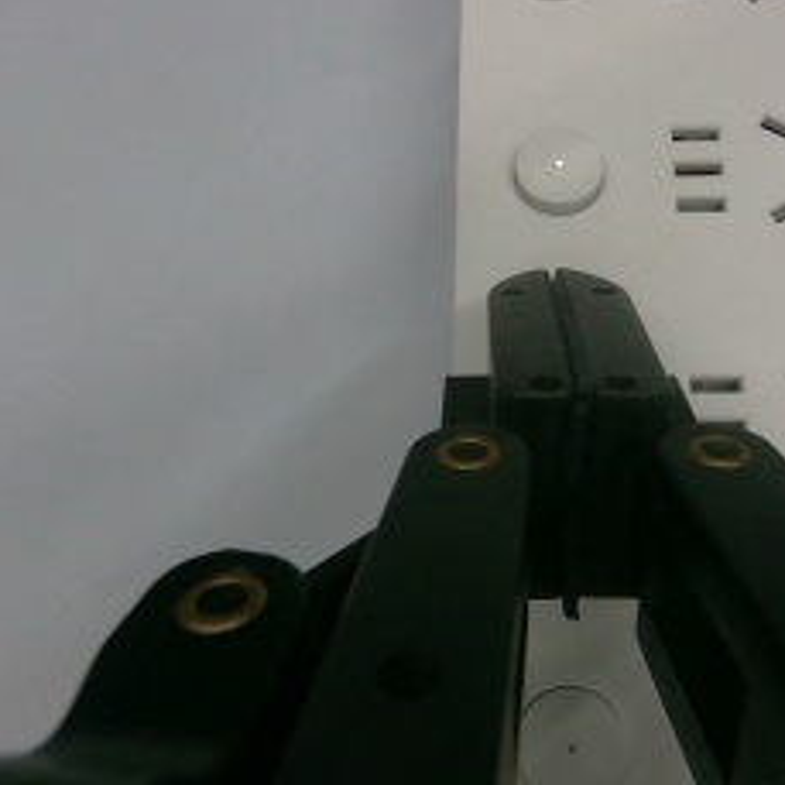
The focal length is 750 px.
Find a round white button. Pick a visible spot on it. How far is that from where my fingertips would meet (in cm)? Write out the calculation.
Where the fingertips would meet: at (533, 341), depth ≈ 10.8 cm
Round white button: at (560, 169), depth ≈ 12.1 cm
Forward = object depth − fingertip depth = 12.1 − 10.8 = 1.3 cm
Right of the fingertips ≈ 0.5 cm
Down from the fingertips ≈ -2.9 cm
Total distance = √(forward² + right² + down²) = √(1.3² + 0.5² + (-2.9)²) = 3.2 cm
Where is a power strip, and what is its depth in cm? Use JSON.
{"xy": [666, 255], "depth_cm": 11.7}
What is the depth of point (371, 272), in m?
0.151
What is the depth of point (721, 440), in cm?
7.8
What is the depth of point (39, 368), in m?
0.149
